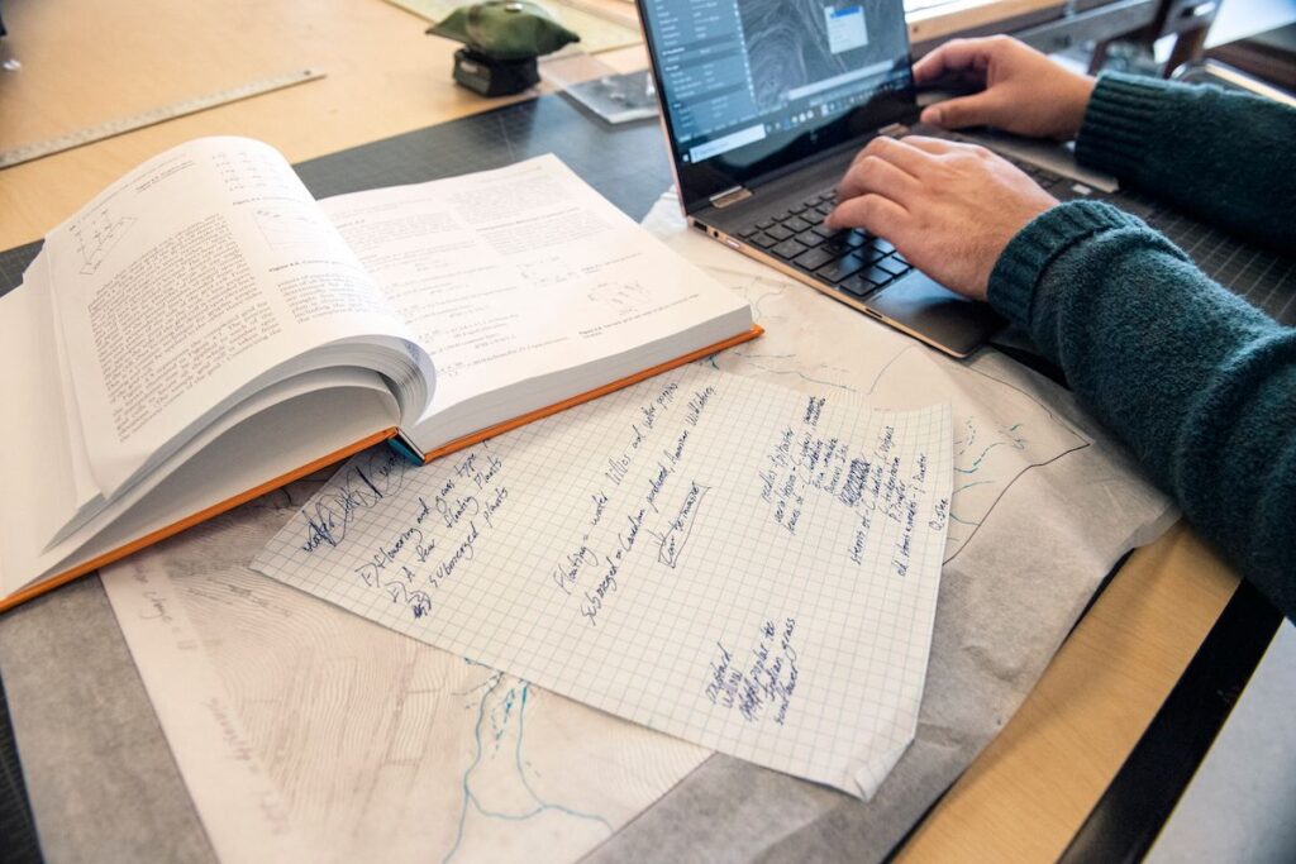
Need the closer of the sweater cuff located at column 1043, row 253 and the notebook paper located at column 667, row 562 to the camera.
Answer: the notebook paper
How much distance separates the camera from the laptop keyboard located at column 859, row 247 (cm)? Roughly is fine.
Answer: about 51 cm
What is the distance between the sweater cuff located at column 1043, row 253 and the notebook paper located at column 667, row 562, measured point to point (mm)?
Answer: about 237 mm
